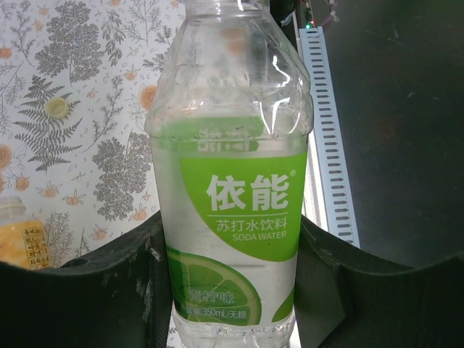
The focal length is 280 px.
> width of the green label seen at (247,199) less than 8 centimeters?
yes
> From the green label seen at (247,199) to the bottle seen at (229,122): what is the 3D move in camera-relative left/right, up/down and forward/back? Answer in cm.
0.6 to the left, 2.2 up and 0.8 back
